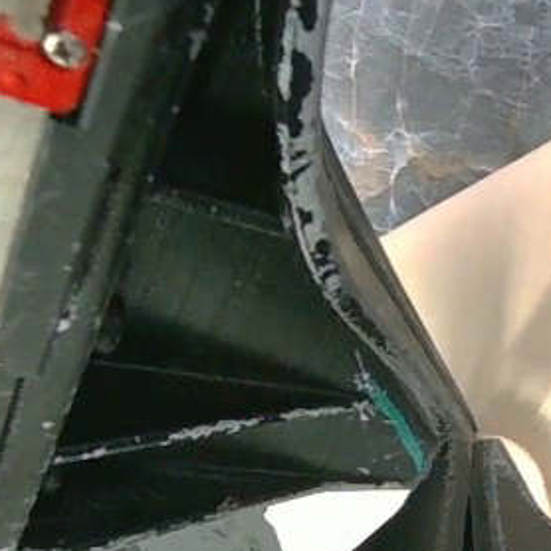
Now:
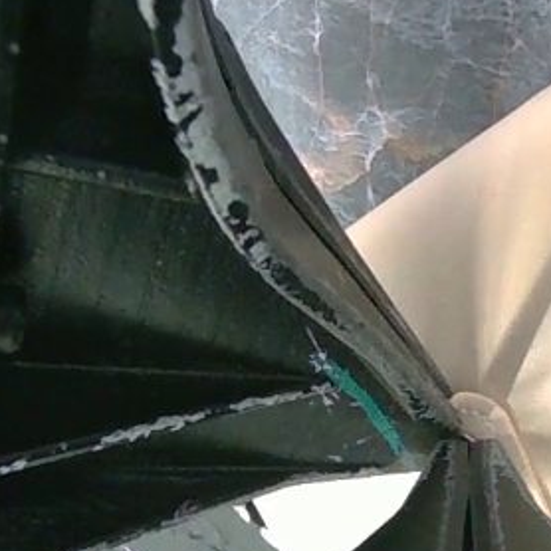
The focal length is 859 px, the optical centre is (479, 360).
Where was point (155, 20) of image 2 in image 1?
moved
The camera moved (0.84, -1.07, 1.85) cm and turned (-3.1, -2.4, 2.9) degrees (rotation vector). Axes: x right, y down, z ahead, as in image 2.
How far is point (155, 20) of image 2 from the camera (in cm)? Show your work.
In image 1: it moved, so can't triangulate
Estimated depth ≈ 6.1 cm
